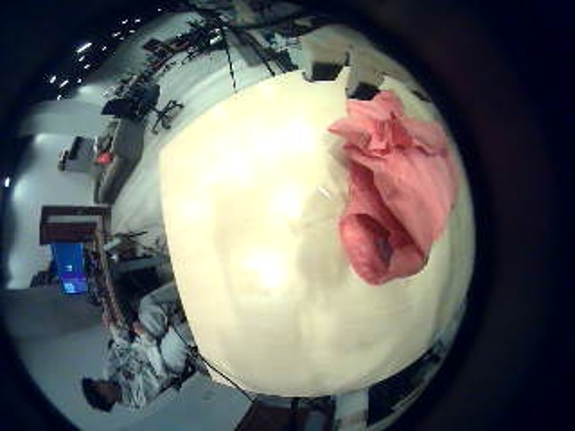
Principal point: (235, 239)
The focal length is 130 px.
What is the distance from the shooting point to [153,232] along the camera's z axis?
1715mm

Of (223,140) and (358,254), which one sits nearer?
(358,254)

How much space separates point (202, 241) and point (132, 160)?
2.93m

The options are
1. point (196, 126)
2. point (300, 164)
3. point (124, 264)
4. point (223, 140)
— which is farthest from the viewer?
point (124, 264)

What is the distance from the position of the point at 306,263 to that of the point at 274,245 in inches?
2.22

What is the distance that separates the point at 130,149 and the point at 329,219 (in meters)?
3.04

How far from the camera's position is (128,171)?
2.14m

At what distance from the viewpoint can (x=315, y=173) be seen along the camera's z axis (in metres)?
0.17

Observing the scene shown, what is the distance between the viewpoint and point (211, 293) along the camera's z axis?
272 millimetres

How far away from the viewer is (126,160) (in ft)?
6.08

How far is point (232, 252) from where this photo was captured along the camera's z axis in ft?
0.79

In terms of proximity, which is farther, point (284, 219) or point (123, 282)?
point (123, 282)

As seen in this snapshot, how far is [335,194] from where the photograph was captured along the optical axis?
0.16 metres

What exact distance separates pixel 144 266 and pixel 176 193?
0.85 m

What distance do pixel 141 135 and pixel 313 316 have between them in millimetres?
3518

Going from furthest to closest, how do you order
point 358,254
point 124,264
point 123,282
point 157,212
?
point 157,212, point 123,282, point 124,264, point 358,254

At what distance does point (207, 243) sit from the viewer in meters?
0.27

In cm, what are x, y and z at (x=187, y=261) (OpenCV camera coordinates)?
(-11.0, 5.2, 30.0)

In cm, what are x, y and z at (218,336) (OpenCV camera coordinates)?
(-3.9, 23.1, 27.2)

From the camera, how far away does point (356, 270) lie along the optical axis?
0.440ft

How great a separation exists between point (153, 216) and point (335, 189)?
79.81 inches

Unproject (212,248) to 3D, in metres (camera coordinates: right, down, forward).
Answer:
(-0.044, 0.019, 0.263)

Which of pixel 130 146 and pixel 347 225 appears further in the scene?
pixel 130 146
